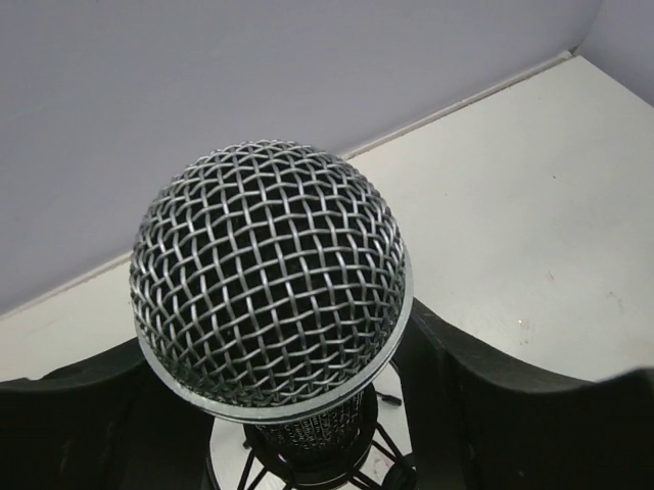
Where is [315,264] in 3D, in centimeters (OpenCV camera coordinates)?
(-0.3, 0.3, 7.5)

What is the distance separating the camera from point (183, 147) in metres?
0.487

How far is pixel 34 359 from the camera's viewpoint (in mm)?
491

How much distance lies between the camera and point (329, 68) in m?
0.513

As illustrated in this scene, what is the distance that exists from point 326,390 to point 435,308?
1.522ft

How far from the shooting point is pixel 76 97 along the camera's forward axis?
1.243ft

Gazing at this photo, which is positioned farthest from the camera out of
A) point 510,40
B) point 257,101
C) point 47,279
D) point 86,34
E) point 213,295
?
point 510,40

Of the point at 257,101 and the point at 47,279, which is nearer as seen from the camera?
the point at 257,101

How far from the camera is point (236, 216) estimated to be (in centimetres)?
7.5

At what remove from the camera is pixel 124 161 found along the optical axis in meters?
0.458

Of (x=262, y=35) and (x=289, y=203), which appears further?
(x=262, y=35)

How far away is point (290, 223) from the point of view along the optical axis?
0.075 m

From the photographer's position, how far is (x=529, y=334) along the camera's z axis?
0.499 meters

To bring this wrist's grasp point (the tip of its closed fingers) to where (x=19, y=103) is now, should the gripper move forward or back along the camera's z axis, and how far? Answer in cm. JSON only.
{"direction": "forward", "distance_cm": 20.9}

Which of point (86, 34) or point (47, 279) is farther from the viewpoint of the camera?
point (47, 279)

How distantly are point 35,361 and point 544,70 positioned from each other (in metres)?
0.940

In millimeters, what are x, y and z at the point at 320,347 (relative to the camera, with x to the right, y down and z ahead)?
(-2, 18, 75)

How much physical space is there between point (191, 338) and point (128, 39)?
1.287 ft

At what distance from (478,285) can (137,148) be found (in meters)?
0.457

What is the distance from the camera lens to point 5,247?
1.513 ft

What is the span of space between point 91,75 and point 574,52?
863 mm

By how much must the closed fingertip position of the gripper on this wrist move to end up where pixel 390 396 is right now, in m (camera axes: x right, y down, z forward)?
(0.076, 0.149, 0.308)

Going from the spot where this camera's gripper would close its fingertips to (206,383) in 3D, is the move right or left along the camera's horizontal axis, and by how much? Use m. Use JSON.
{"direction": "left", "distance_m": 0.017}

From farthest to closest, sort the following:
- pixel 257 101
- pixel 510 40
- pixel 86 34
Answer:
1. pixel 510 40
2. pixel 257 101
3. pixel 86 34

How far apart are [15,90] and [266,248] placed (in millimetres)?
407

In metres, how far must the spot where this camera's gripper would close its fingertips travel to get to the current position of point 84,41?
0.352

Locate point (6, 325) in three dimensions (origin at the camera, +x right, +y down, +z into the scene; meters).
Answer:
(-0.419, 0.098, 0.513)
